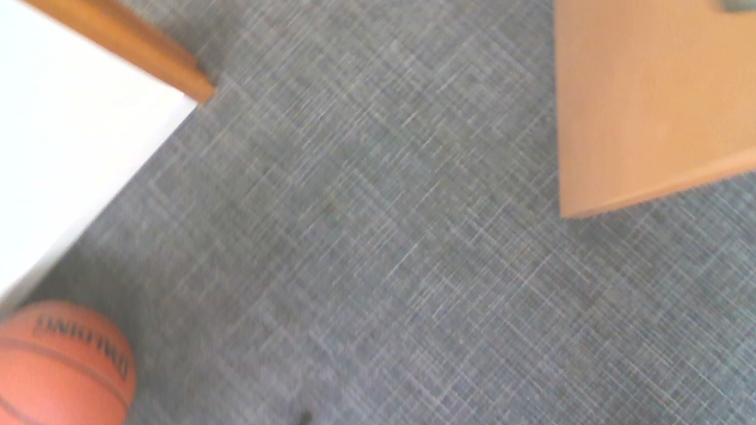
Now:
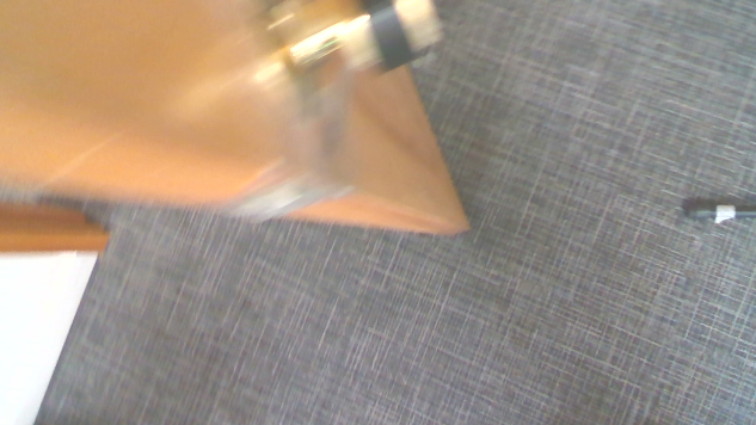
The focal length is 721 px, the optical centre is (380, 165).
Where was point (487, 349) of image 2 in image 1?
[555, 340]
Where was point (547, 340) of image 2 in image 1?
[617, 353]
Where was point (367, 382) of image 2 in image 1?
[423, 328]
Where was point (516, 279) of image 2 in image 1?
[607, 284]
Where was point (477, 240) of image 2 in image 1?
[582, 232]
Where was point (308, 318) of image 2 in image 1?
[386, 245]
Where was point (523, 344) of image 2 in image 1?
[592, 348]
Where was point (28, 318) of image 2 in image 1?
[112, 141]
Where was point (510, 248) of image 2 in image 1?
[613, 252]
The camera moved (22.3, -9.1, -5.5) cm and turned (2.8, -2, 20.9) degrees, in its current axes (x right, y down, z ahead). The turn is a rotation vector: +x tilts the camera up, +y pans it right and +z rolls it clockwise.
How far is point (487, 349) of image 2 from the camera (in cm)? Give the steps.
Same point in image 1: (555, 340)
Lens distortion: small
With the camera's turn undone = (555, 340) rotated by (-2.8, 2, -20.9) degrees = (642, 298)
Parallax in x = 642 - 487 = 155 px
Pixels from centre = 642 - 380 = 262 px
Depth = (focal length * move right - pixels from centre * move ahead) / parallax = (721 * 22.3 - 262 * (-5.5)) / 155 = (16078.3 - (-1441)) / 155 = 17519.3 / 155 = 113.0 cm
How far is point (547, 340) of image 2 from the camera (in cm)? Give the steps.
Same point in image 1: (617, 353)
Lens distortion: small
With the camera's turn undone = (617, 353) rotated by (-2.8, 2, -20.9) degrees = (707, 289)
Parallax in x = 707 - 547 = 160 px
Pixels from centre = 707 - 380 = 327 px
Depth = (focal length * move right - pixels from centre * move ahead) / parallax = (721 * 22.3 - 327 * (-5.5)) / 160 = (16078.3 - (-1798.5)) / 160 = 17876.8 / 160 = 111.7 cm
